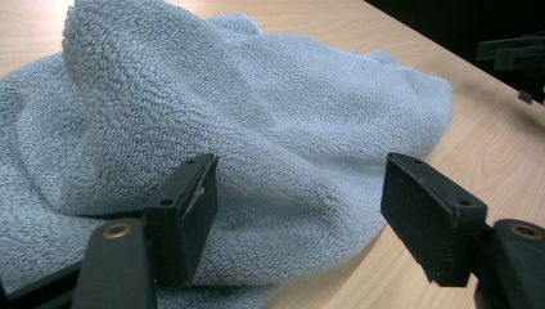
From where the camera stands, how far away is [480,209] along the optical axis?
63mm

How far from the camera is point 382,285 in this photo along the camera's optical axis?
0.546 ft

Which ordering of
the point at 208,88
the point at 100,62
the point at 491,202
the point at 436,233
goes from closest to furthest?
the point at 436,233 → the point at 100,62 → the point at 208,88 → the point at 491,202

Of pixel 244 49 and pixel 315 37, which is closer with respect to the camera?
pixel 244 49

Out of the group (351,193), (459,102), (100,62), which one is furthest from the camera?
(459,102)

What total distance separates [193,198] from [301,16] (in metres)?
0.434

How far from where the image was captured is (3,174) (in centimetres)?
11.9

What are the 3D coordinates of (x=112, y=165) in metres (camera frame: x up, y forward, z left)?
(-0.004, 0.104, 0.060)

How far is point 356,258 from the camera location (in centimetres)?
17.3

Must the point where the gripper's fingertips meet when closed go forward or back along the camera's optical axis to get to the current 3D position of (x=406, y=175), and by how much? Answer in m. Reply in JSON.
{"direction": "back", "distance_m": 0.027}

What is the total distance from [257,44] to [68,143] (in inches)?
5.76

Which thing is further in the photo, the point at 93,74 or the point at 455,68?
the point at 455,68

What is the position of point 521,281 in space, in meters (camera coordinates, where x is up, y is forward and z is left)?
(-0.021, 0.046, -0.041)

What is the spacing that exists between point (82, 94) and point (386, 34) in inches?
20.37

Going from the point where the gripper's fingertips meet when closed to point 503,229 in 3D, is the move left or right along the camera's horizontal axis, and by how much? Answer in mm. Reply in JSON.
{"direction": "right", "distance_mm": 39}

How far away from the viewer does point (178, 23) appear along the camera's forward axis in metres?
0.120

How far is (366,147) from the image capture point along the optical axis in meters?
0.192

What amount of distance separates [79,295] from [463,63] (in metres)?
0.628

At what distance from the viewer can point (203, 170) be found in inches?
3.36

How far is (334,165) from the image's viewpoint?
7.27 inches

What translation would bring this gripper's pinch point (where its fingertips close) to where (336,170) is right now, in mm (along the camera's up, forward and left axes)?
(-9, 74, -32)

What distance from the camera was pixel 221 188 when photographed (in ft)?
0.359

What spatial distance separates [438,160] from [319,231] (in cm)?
20.2

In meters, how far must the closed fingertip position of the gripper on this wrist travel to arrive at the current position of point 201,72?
0.067

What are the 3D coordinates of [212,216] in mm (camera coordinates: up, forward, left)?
(-21, 93, 20)

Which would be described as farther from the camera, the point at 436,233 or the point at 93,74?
the point at 93,74

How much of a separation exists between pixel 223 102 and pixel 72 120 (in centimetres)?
7.9
